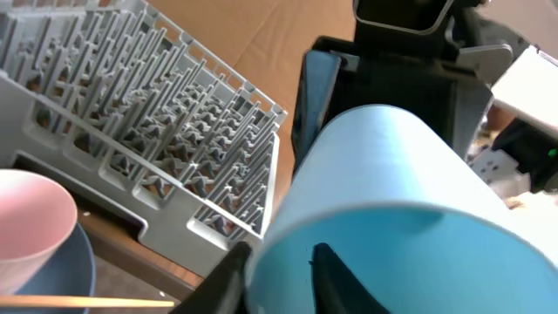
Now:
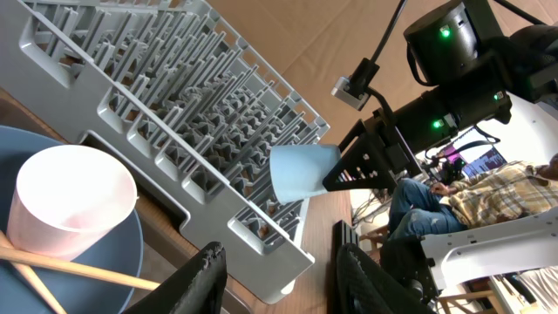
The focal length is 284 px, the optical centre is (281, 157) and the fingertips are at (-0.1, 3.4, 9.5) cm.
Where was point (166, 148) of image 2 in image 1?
[111, 158]
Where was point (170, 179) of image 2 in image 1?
[119, 189]
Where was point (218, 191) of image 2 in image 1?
[173, 194]
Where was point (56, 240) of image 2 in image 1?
out of view
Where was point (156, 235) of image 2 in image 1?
[112, 249]
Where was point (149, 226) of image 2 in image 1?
[103, 241]
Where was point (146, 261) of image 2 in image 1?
[102, 278]
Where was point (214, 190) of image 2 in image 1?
[169, 194]
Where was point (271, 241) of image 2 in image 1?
[237, 235]
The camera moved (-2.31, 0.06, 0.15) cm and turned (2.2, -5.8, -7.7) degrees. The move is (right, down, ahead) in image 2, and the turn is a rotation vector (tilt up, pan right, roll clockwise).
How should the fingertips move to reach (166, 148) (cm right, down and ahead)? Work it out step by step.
Match in image 1: (111, 158)
Lens distortion: small, but there's too little parallax to triangulate reliably
Estimated depth ≈ 31.9 cm
Right of the camera = (x − centre x) × depth ÷ focal length = (166 − 281) × 31.9 ÷ 284 = -12.9 cm
Down from the camera = (y − centre y) × depth ÷ focal length = (148 − 157) × 31.9 ÷ 284 = -1.0 cm
From the fingertips = (right, down, depth) − fingertips = (-12.9, -1.0, 31.9) − (-0.1, 3.4, 9.5) = (-12.8, -4.4, 22.4) cm
Between the fingers? no
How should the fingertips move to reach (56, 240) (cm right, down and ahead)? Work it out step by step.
Match in image 1: out of view, so can't triangulate
Estimated depth ≈ 19.3 cm
Right of the camera ≈ -15.5 cm
Down from the camera ≈ 5.7 cm
From the fingertips = (right, down, depth) − fingertips = (-15.5, 5.7, 19.3) − (-0.1, 3.4, 9.5) = (-15.4, 2.3, 9.8) cm
Between the fingers? no
